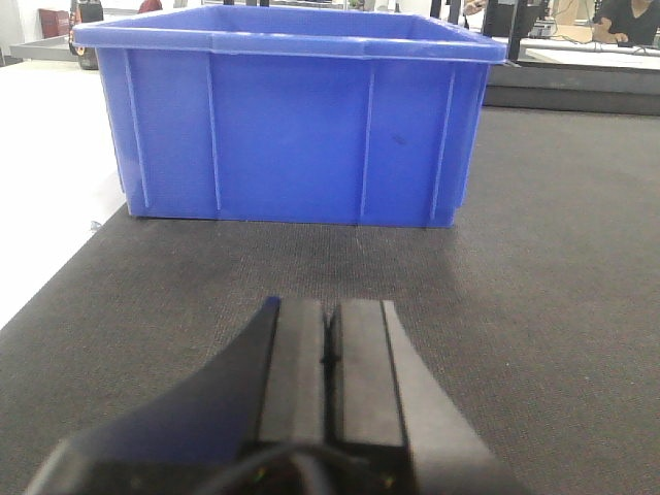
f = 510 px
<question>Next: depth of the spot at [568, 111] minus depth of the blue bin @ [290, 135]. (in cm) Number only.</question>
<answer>55.6</answer>
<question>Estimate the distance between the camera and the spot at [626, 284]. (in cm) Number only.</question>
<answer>41.4</answer>
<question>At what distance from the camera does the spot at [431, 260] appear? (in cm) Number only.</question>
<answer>43.5</answer>
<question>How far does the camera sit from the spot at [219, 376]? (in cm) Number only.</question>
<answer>8.3</answer>
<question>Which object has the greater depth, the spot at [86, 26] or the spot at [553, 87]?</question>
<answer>spot at [553, 87]</answer>
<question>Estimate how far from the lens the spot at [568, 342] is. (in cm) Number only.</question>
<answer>33.8</answer>
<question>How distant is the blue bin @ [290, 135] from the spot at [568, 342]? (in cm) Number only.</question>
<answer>27.0</answer>
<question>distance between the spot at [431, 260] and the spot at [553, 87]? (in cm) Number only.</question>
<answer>73.3</answer>
